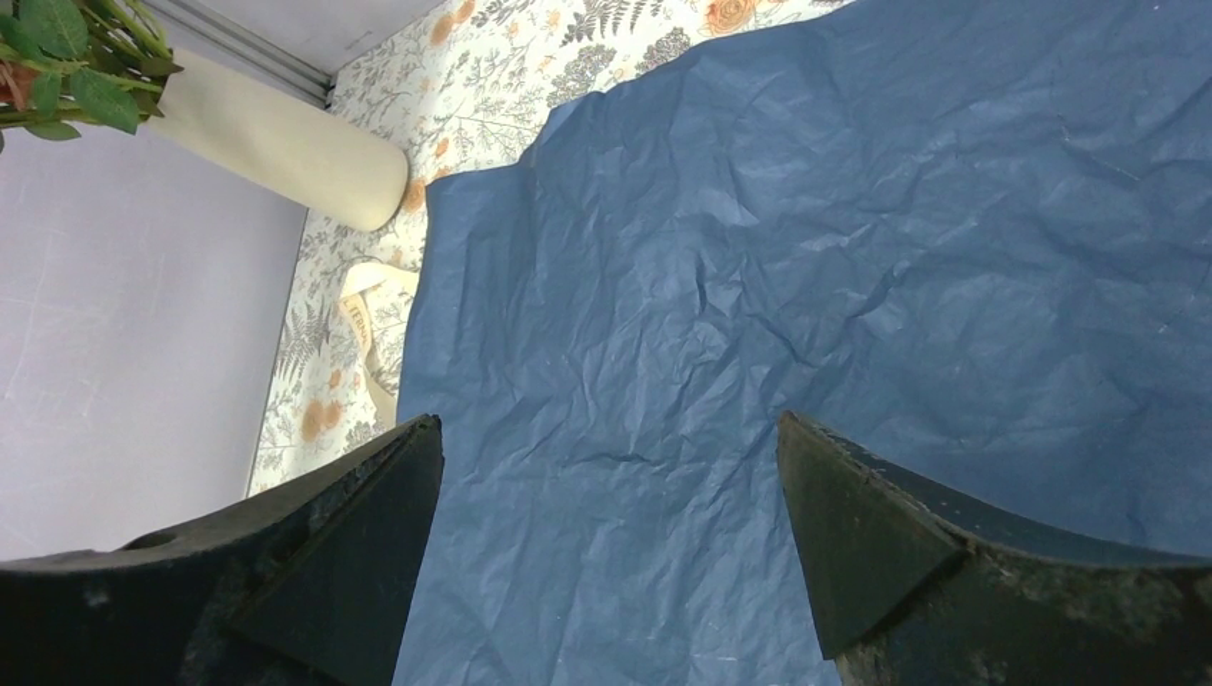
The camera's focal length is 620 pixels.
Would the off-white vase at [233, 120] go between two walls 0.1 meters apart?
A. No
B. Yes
B. Yes
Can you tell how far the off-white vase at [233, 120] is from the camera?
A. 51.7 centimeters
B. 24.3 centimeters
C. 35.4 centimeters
A. 51.7 centimeters
